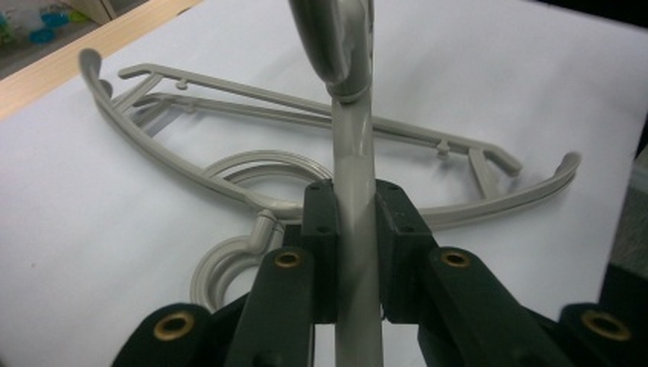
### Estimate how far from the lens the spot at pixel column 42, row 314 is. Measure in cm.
21.4 cm, roughly.

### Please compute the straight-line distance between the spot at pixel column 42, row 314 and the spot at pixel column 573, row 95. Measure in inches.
Around 18.8 in, point to point.

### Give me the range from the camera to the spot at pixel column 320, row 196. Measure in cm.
Approximately 10.2 cm.

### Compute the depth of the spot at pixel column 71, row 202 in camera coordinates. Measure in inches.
I'd estimate 10.3 in.

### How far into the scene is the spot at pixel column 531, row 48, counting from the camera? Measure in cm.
Its depth is about 36.4 cm.

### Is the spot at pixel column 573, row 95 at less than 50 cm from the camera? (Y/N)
Y

